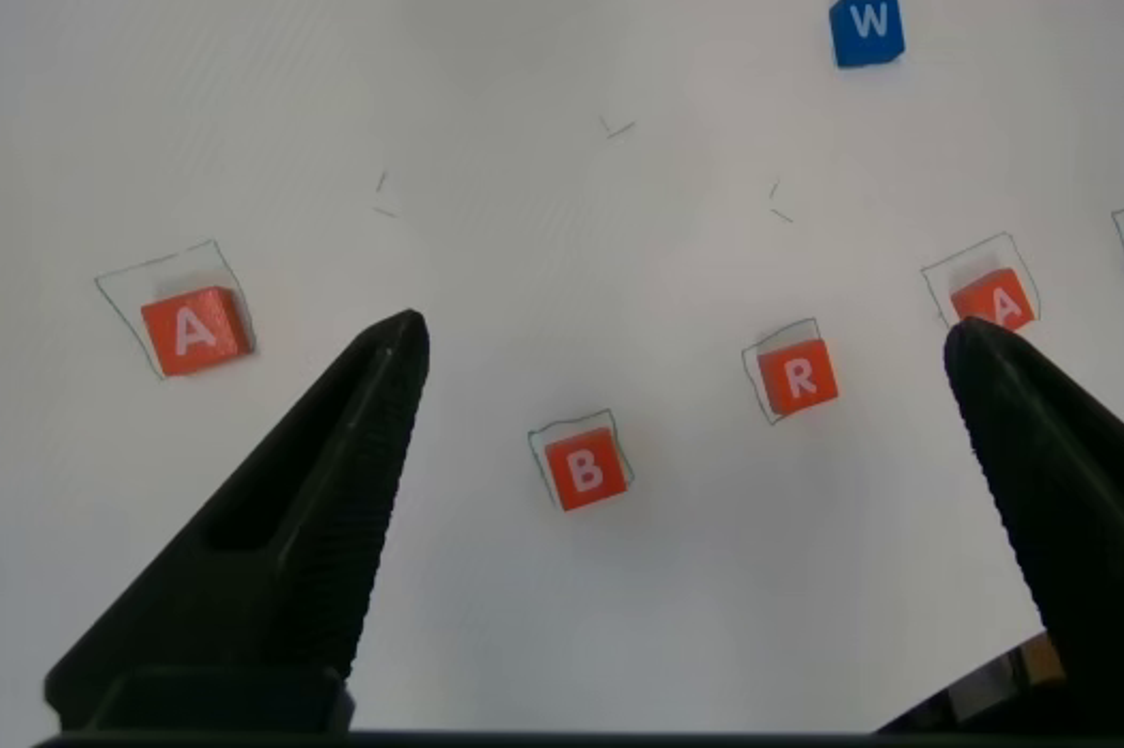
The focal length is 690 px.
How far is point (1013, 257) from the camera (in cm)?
36.5
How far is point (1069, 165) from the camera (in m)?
0.37
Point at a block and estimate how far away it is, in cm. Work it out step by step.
Location: (197, 330)
Opposite edges: (184, 295), (208, 366)
Apparent span = sqrt((208 - 184)^2 + (366 - 295)^2) = 75 px
True span: about 3.0 cm
Depth = focal length * true span / apparent span = 690 * 3.0 / 75 = 27.6 cm
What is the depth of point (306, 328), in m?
0.30
